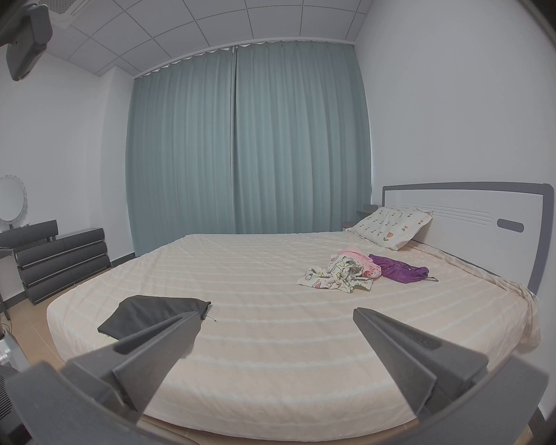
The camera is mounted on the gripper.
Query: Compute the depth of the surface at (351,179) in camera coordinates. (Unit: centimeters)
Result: Around 186.6 centimeters
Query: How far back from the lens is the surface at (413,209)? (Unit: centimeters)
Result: Around 106.5 centimeters
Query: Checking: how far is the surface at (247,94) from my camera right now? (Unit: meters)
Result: Around 1.743 meters
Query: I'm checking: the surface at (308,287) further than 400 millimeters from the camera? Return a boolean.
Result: True
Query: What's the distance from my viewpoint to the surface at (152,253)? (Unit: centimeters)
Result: Around 101.6 centimeters
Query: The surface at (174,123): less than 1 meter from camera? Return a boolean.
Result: False
